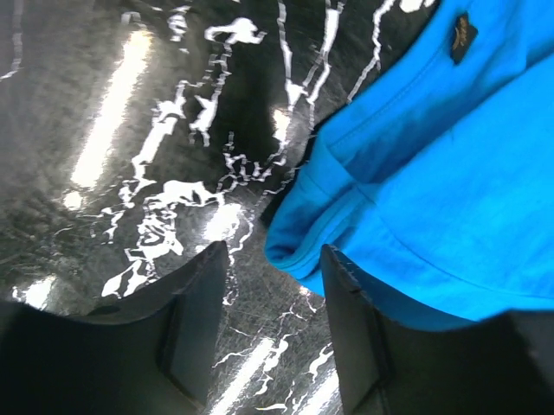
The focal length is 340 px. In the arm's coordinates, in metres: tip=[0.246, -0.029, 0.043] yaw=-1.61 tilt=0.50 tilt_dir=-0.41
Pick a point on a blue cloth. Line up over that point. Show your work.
Blue cloth: pixel (428, 177)
Going straight down, the gripper lands at: (265, 229)
Gap right in the image ≈ 0.088 m
Gap up in the image ≈ 0.023 m
Image right, in the arm's axes = (cos(yaw), sin(yaw)) = (cos(-1.61), sin(-1.61)) = (-0.039, -0.999)
Image up, in the arm's axes = (-sin(yaw), cos(yaw)) = (0.999, -0.039)
Move = gap right * image right + gap up * image up = 0.088 * (-0.039, -0.999) + 0.023 * (0.999, -0.039) = (0.020, -0.089) m
Target = tip + move = (0.246, -0.029) + (0.020, -0.089) = (0.266, -0.118) m
Length of the move = sqrt(0.020^2 + (-0.089)^2) = 0.091 m
Already lined up (within 0.02 m)? 0.091 >= 0.02, so no
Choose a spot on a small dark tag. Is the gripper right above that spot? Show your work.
Small dark tag: pixel (466, 32)
Going straight down, the gripper lands at: (265, 229)
Gap right in the image ≈ 0.093 m
Gap up in the image ≈ 0.094 m
Image right, in the arm's axes = (cos(yaw), sin(yaw)) = (cos(-1.61), sin(-1.61)) = (-0.039, -0.999)
Image up, in the arm's axes = (-sin(yaw), cos(yaw)) = (0.999, -0.039)
Move = gap right * image right + gap up * image up = 0.093 * (-0.039, -0.999) + 0.094 * (0.999, -0.039) = (0.090, -0.097) m
Target = tip + move = (0.246, -0.029) + (0.090, -0.097) = (0.336, -0.126) m
Length of the move = sqrt(0.090^2 + (-0.097)^2) = 0.132 m
Lined up (within 0.02 m)? 0.132 >= 0.02, so no
